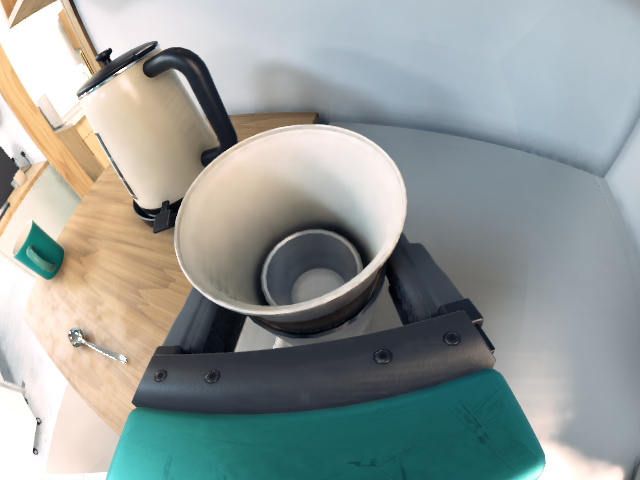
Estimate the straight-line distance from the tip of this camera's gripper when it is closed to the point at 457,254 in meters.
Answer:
0.183

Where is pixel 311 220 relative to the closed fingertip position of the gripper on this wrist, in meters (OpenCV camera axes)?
(0.002, -0.023, 0.014)

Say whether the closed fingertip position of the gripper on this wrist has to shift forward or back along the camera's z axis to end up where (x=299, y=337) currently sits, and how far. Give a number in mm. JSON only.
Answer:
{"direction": "back", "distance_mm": 37}

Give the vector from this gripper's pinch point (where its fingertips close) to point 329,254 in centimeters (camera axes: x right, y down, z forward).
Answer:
(1.3, -0.1, 3.0)

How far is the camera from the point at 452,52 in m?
0.277

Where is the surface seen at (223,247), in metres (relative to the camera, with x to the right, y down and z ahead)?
(-0.048, 0.004, 0.125)

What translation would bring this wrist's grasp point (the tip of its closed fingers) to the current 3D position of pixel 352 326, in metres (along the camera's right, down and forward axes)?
(0.023, 0.031, -0.030)

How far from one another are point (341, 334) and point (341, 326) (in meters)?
0.011

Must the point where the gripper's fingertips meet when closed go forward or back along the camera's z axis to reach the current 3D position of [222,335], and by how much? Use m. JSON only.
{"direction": "back", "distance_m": 0.043}

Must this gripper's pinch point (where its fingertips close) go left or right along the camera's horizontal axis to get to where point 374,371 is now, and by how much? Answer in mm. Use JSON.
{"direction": "right", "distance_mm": 19}

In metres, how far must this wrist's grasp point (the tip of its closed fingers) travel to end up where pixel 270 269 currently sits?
0.026

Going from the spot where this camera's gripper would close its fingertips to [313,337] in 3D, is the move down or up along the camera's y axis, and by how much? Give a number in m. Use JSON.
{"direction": "down", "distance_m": 0.034}

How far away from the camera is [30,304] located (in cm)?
29.2

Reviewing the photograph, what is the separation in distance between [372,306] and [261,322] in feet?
0.179

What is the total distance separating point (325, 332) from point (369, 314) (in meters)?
0.032

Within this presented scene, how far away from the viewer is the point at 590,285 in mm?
200

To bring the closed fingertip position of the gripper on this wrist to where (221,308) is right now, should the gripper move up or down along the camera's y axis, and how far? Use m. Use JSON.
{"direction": "down", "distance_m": 0.022}

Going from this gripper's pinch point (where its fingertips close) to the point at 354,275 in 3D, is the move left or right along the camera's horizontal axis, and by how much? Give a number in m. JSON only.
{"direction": "right", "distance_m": 0.029}

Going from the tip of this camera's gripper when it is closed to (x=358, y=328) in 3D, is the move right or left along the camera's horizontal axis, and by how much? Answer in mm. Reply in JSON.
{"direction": "right", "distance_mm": 28}

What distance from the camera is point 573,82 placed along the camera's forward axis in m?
0.217
